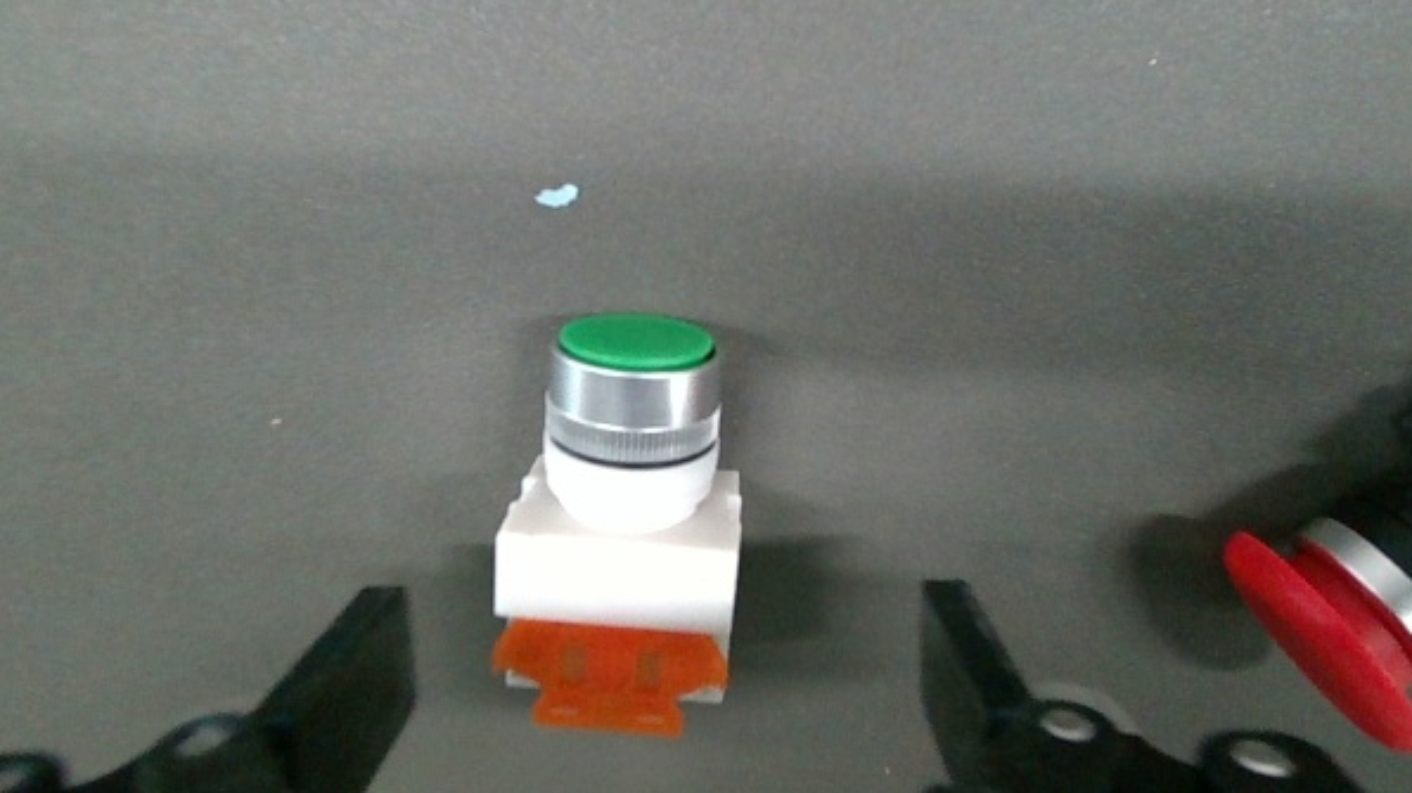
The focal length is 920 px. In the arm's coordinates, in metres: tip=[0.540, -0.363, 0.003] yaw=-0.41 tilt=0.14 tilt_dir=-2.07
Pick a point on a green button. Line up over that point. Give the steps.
Green button: at (650, 344)
Going straight down, the gripper lands at: (669, 648)
Error right in the image ≈ -0.001 m
Error up in the image ≈ 0.057 m
Image right, in the arm's axes = (cos(yaw), sin(yaw)) = (cos(-0.41), sin(-0.41)) = (0.917, -0.399)
Image up, in the arm's axes = (-sin(yaw), cos(yaw)) = (0.399, 0.917)
Move = error right · image right + error up · image up = -0.001 · (0.917, -0.399) + 0.057 · (0.399, 0.917) = (0.022, 0.053) m
Target = tip + move = (0.540, -0.363) + (0.022, 0.053) = (0.562, -0.310) m
Length of the move = √(0.022² + 0.053²) = 0.057 m
Lined up already (within 0.02 m)? 0.057 ≥ 0.02, so no
